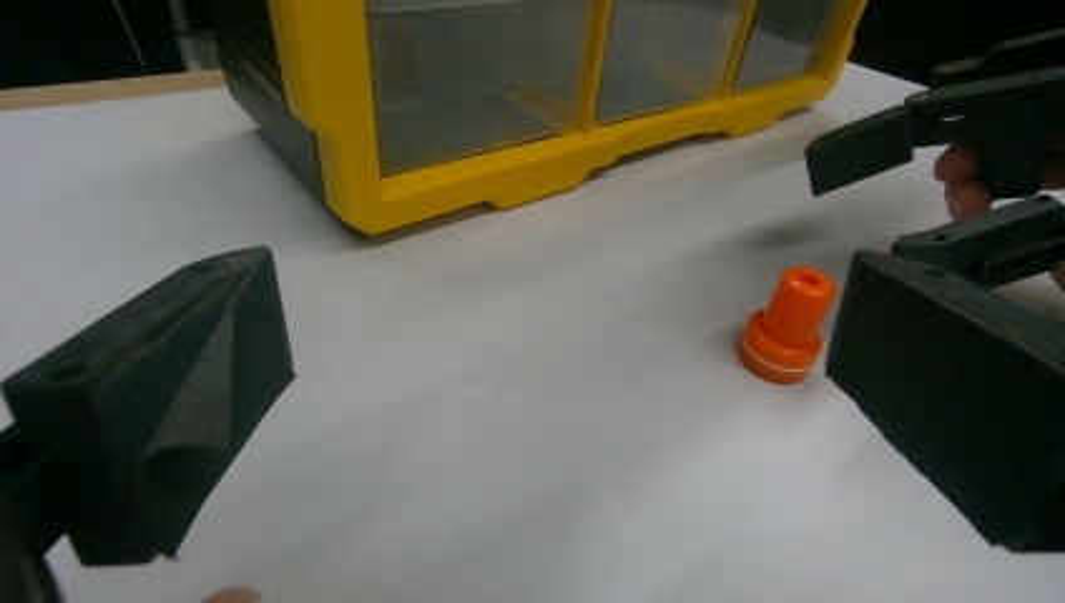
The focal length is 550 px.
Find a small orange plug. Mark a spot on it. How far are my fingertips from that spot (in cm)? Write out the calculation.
Where the fingertips would meet: at (557, 278), depth ~ 10.8 cm
Small orange plug: at (777, 347), depth ~ 18.9 cm
Forward = object depth - fingertip depth = 18.9 - 10.8 = 8.1 cm
Right of the fingertips ~ 8.0 cm
Down from the fingertips ~ 2.1 cm
Total distance = sqrt(forward**2 + right**2 + down**2) = sqrt(8.1**2 + 8.0**2 + 2.1**2) = 11.6 cm
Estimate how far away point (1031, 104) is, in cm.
18.8
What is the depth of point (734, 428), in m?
0.18
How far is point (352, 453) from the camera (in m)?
0.16
